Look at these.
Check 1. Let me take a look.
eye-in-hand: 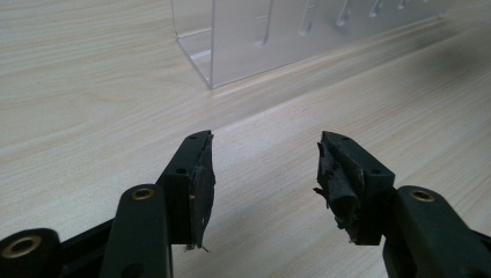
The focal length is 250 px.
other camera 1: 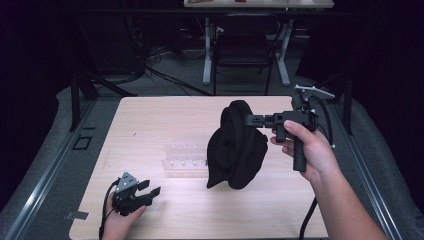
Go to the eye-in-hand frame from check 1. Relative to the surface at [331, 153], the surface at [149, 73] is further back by 3.4 inches.
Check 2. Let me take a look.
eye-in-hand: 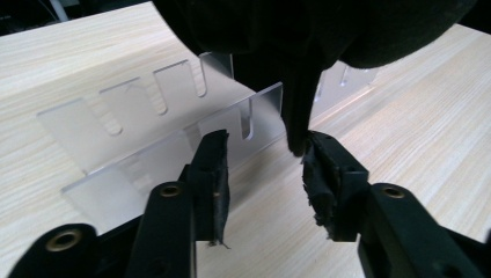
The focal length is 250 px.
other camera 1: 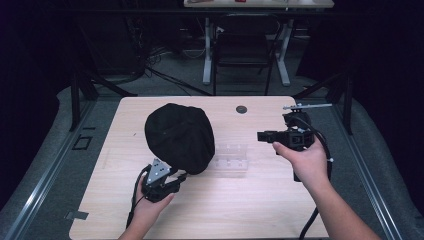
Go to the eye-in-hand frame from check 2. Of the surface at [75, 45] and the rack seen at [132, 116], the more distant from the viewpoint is the surface at [75, 45].
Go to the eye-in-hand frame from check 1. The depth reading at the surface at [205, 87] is 7.1 inches.
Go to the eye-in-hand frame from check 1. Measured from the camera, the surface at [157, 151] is 5.8 inches away.
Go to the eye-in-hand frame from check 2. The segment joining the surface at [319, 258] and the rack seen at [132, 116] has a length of 6.6 inches.
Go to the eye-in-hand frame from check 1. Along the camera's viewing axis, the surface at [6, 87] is 6.2 inches out.
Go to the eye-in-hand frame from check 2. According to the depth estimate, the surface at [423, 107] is 10.5 inches from the camera.
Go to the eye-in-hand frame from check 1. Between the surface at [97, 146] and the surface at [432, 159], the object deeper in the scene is the surface at [432, 159].
